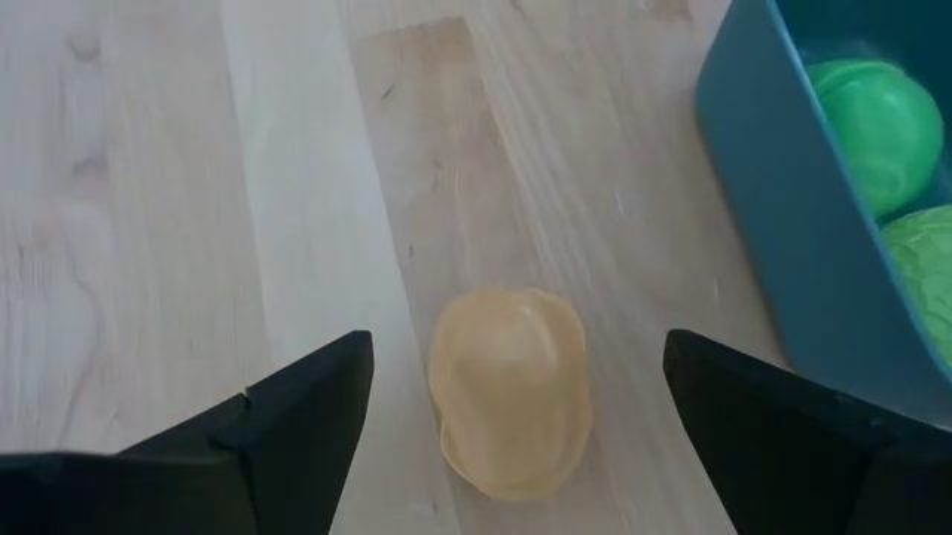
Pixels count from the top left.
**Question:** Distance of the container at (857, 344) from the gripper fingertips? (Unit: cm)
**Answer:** 8.8 cm

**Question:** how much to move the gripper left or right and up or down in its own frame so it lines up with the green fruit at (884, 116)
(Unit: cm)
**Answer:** right by 10.2 cm / up by 5.1 cm

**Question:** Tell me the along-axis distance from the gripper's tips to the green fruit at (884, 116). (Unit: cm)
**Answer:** 4.3 cm

